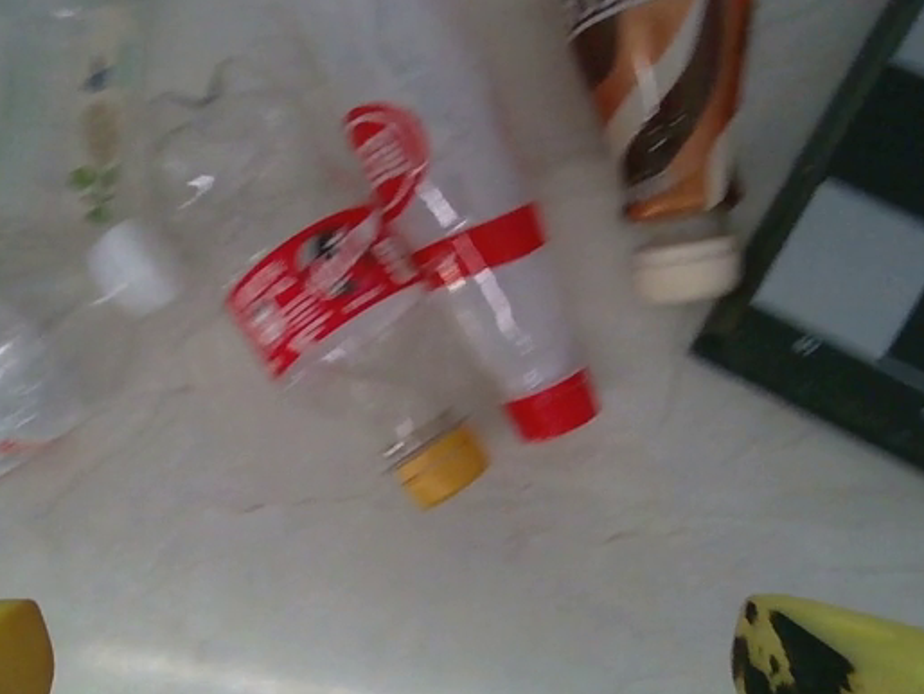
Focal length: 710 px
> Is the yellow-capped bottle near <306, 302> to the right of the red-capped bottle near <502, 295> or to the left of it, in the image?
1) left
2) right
1) left
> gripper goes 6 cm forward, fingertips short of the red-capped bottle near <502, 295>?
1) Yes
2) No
1) Yes
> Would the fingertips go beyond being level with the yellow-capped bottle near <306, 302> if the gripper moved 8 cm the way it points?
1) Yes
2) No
2) No
